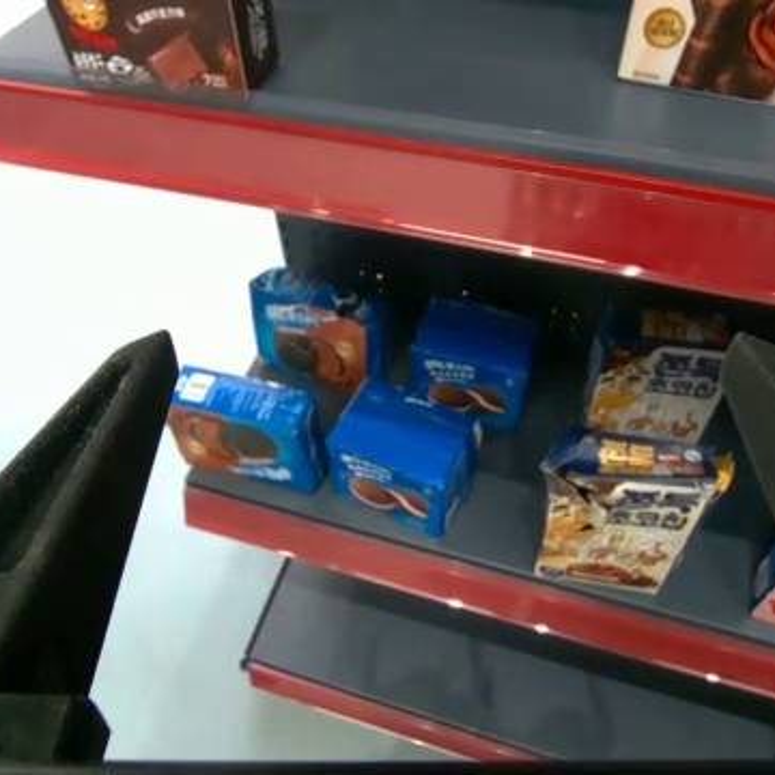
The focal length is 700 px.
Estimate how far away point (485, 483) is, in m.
0.66
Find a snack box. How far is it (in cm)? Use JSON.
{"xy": [659, 347], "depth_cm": 56.1}
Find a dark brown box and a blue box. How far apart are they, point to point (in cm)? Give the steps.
Dark brown box: pixel (181, 44), depth ~ 30.2 cm
Blue box: pixel (476, 341), depth ~ 66.0 cm
Offset in the image plane ~ 19.7 cm
Depth offset = 66.0 - 30.2 = 35.8 cm
Straight-line distance = sqrt(offset in the image plane**2 + depth offset**2) = sqrt(19.7**2 + 35.8**2) = 40.9 cm
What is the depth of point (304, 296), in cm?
69.2
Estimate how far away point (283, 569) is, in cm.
104.5
